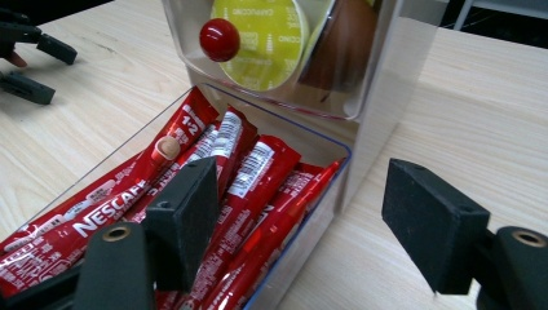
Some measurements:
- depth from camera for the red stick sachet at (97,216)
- 13.8 cm.
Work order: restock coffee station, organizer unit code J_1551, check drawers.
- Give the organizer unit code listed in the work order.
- J_1551
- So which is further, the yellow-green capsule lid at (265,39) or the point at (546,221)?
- The point at (546,221).
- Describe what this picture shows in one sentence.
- Black gripper fingers are positioned around an open clear drawer filled with red Nescafe stick sachets, below another clear compartment holding coffee capsules, on a light wooden surface.
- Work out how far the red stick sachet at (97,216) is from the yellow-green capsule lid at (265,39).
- 11.9 cm.
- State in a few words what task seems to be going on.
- Opening or closing a coffee organizer drawer
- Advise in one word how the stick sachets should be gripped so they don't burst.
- Gently
